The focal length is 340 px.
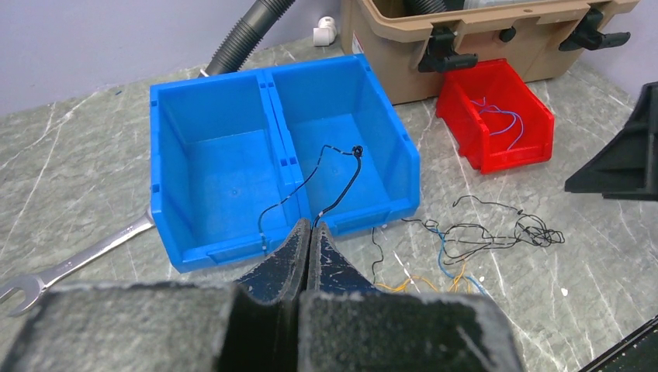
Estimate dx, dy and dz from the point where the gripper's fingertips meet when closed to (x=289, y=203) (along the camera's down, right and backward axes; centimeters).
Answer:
(0.0, -3.8, -23.1)

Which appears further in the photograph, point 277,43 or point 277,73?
point 277,43

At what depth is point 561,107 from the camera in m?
0.62

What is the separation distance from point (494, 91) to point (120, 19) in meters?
0.64

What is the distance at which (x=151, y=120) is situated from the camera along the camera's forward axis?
412 millimetres

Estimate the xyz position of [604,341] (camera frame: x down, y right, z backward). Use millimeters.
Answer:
(184, 331, -398)

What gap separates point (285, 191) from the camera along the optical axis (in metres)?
0.37

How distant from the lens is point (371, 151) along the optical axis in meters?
0.52

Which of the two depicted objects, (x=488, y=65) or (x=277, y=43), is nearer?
(x=488, y=65)

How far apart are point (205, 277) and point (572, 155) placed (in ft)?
1.98

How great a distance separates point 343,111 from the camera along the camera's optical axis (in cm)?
57.3

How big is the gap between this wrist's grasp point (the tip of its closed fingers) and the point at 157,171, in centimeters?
28.8

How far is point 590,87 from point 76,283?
92.1cm

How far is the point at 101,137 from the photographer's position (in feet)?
1.76

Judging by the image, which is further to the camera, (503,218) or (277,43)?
(277,43)

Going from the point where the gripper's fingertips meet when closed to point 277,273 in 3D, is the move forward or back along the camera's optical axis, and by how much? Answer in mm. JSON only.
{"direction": "back", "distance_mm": 64}

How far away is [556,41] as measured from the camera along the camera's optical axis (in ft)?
1.79

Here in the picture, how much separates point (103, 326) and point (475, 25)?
537mm

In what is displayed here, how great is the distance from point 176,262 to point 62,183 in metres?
0.27

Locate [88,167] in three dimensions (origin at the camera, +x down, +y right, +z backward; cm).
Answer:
(-3.2, -36.3, -50.3)

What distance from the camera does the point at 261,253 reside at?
16.46 inches

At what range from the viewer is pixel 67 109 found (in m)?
0.57

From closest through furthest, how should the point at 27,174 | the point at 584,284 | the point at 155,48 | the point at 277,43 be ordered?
the point at 584,284, the point at 27,174, the point at 155,48, the point at 277,43

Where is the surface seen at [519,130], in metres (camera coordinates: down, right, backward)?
(-0.094, 0.312, -0.542)

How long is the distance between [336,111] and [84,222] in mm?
406

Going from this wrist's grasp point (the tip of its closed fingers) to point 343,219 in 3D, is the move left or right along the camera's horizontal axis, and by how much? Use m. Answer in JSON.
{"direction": "right", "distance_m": 0.025}

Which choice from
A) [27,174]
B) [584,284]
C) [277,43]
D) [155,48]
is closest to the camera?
[584,284]
